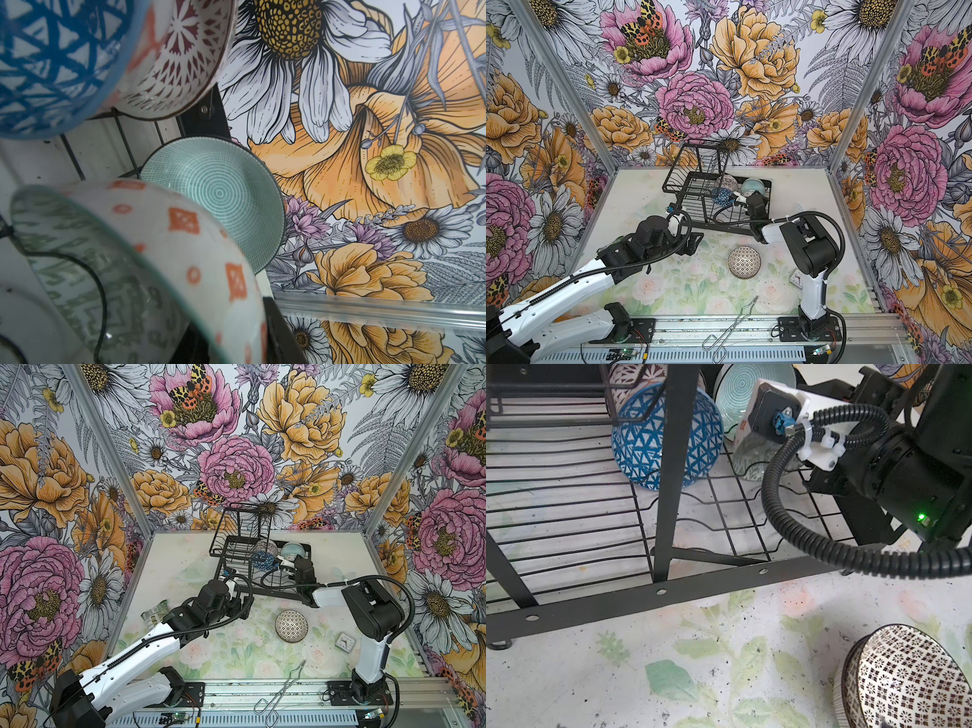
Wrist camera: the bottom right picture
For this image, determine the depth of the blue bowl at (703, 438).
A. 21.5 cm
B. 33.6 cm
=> B.
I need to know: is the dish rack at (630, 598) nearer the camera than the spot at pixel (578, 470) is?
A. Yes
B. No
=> A.
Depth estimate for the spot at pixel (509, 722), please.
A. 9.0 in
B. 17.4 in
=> A.
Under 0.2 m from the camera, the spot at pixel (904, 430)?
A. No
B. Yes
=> A.
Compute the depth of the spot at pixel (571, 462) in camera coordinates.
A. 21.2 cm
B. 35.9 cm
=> B.
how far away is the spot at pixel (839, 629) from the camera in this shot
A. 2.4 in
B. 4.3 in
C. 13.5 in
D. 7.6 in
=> C.
